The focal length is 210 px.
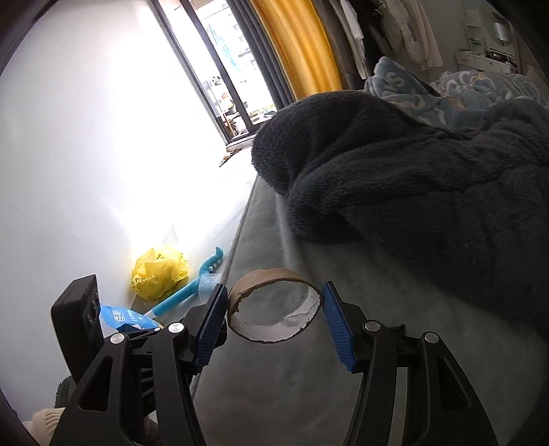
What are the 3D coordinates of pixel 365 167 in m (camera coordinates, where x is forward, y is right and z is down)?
(0.197, 0.094, -0.066)

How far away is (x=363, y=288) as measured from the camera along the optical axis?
0.228m

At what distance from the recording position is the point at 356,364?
6.1cm

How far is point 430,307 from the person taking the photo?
0.175 metres

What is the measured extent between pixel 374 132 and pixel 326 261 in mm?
187

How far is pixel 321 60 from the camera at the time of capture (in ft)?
4.191

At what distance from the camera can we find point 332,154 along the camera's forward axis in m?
0.246

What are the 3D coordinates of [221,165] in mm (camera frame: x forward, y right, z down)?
(2024, -536, -671)

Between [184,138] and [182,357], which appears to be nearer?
[182,357]

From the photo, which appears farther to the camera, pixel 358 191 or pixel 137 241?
pixel 137 241

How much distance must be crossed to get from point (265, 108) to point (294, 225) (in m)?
2.195

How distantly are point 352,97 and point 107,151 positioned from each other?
128.0 cm

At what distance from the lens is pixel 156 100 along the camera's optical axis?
1.248 m

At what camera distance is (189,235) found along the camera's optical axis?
1326 millimetres

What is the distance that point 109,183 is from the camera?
88.7 cm

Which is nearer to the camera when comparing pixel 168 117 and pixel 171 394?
pixel 171 394

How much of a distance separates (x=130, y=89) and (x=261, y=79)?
1.305m

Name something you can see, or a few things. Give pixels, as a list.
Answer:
- cardboard ring (275,305)
- bright window (219,65)
